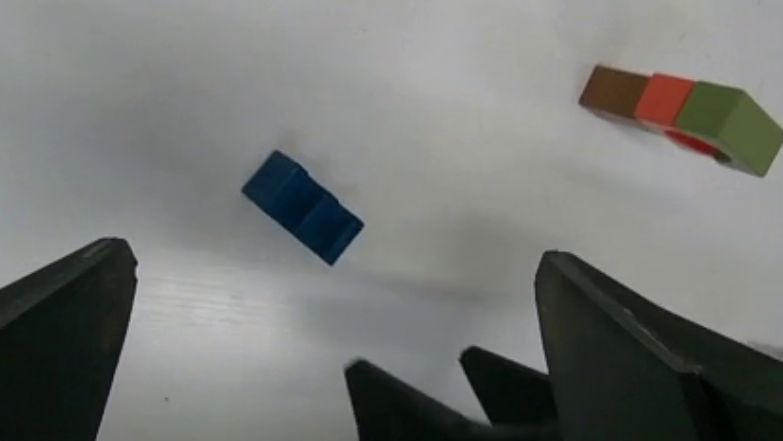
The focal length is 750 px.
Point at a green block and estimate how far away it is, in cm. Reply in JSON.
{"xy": [721, 114], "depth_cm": 40.3}
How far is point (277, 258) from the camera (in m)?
0.423
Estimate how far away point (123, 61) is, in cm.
34.9
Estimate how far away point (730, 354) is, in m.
0.090
